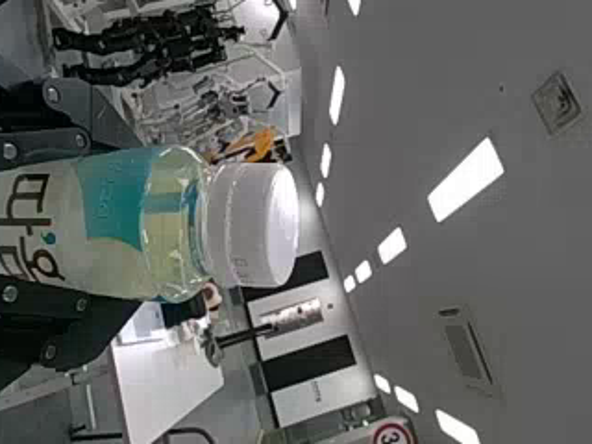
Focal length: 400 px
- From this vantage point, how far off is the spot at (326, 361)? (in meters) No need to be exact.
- 7.1 meters.
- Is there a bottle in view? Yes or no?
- Yes.
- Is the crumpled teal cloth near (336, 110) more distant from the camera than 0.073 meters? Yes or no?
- Not in the image.
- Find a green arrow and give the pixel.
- Green arrow not found.
